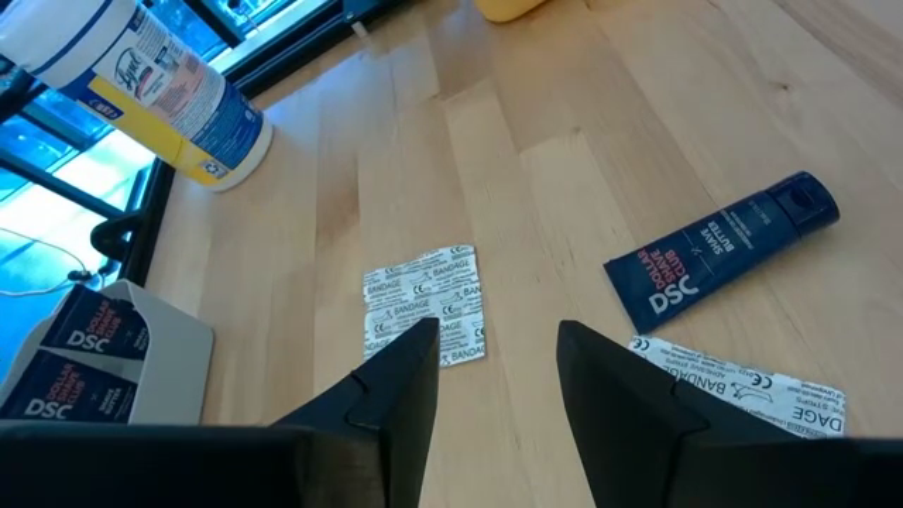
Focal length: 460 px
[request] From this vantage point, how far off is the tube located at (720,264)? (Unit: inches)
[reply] 8.6
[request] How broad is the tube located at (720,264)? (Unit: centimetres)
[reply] 3.3
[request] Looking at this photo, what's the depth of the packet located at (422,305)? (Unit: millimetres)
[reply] 311
